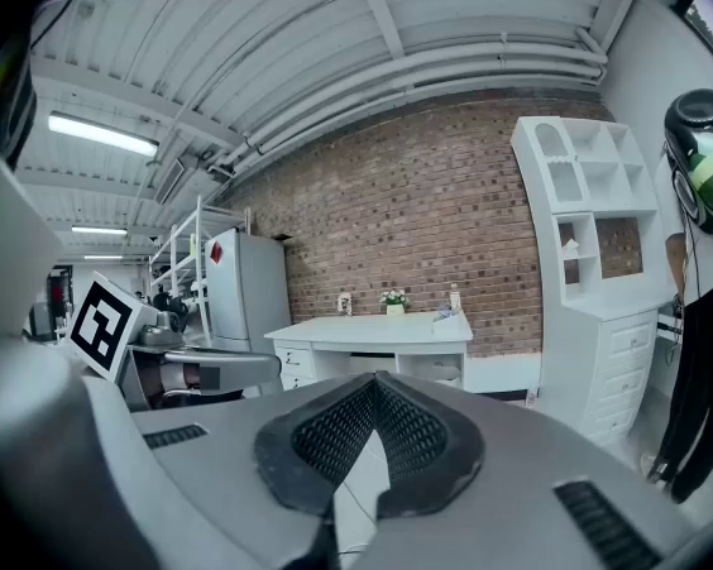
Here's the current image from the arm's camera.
I need the depth offset of the surface at (231, 169) relative to the surface at (525, 190), please. [centimeters]
Roughly 103 centimeters.

Find the real distance, not the image one, between the surface at (525, 190) and the surface at (324, 254). [centimeters]
roughly 166 centimeters

how far the surface at (286, 137) from the surface at (259, 369)
[centimeters]
That's roughly 213 centimeters.

Does the surface at (259, 369) or the surface at (359, 218) sit farther from the camera?
The surface at (359, 218) is further away.

